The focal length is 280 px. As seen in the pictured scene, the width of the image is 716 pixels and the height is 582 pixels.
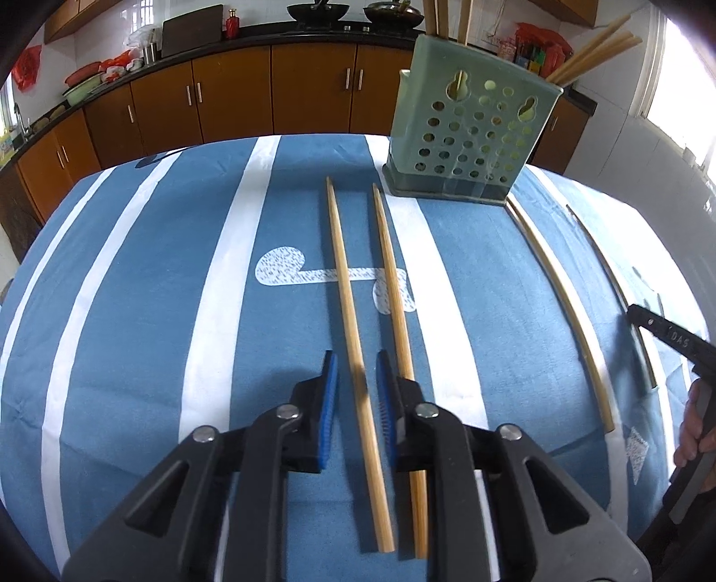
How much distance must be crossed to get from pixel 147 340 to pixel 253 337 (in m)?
0.072

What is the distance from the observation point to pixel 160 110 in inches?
34.30

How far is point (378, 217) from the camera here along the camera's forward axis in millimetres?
206

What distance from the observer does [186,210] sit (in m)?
0.199

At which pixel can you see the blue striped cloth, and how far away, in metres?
(148, 287), 0.151 metres

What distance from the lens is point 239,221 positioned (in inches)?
7.64

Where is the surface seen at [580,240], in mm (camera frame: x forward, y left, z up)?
(242, -264, 61)

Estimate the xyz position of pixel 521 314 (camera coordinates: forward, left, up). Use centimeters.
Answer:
(16.8, -11.5, -1.6)

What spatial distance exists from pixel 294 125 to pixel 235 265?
127.8cm

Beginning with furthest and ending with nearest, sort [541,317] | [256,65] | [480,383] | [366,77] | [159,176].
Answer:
[366,77]
[256,65]
[159,176]
[541,317]
[480,383]

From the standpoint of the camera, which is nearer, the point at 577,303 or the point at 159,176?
the point at 577,303

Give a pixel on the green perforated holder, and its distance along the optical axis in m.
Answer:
[470, 139], 0.187 m

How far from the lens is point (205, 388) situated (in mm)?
120

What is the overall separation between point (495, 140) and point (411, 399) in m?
0.218

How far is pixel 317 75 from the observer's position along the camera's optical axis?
943mm

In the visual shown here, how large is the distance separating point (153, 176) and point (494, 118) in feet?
1.155

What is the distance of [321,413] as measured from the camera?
78 millimetres

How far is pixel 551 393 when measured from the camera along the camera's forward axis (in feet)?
0.438

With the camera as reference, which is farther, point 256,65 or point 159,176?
point 256,65
